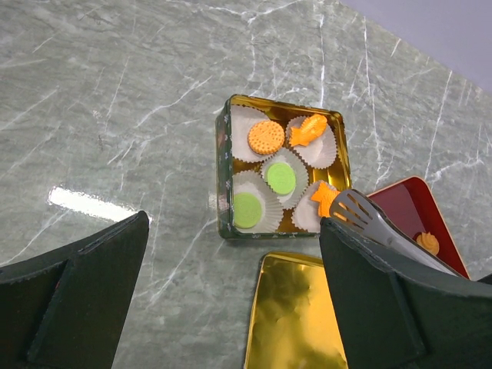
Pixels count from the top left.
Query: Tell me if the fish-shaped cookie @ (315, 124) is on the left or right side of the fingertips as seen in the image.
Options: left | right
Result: right
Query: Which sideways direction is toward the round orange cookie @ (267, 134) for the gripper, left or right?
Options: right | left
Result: right
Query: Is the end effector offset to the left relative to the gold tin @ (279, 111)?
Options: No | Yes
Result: Yes
